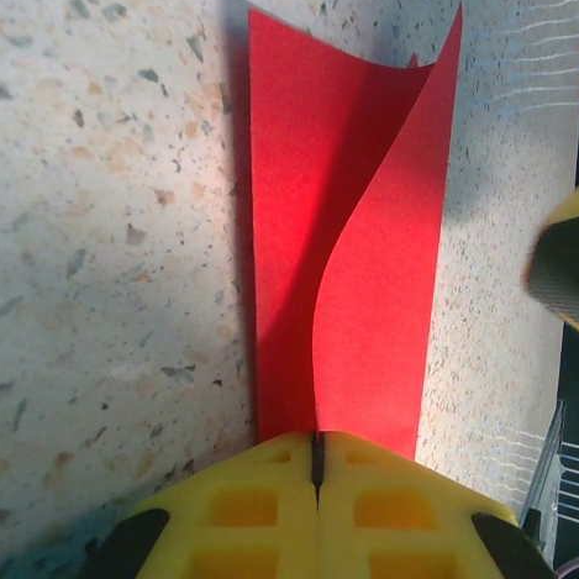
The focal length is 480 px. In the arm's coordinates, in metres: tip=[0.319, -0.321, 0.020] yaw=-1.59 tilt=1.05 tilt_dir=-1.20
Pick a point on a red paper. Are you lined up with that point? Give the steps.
Red paper: pixel (352, 131)
Going straight down, the gripper lands at: (278, 445)
Gap right in the picture ≈ 0.018 m
Gap up in the picture ≈ 0.063 m
Picture right, in the arm's axes = (cos(yaw), sin(yaw)) = (cos(-1.59), sin(-1.59)) = (-0.019, -1.000)
Picture up, in the arm's axes = (-sin(yaw), cos(yaw)) = (1.000, -0.019)
Move = gap right · picture right + gap up · picture up = 0.018 · (-0.019, -1.000) + 0.063 · (1.000, -0.019) = (0.063, -0.019) m
New position = tip + move = (0.319, -0.321) + (0.063, -0.019) = (0.382, -0.340) m
Distance to move = √(0.063² + (-0.019)²) = 0.066 m
Lined up (within 0.02 m)? 0.066 ≥ 0.02, so no
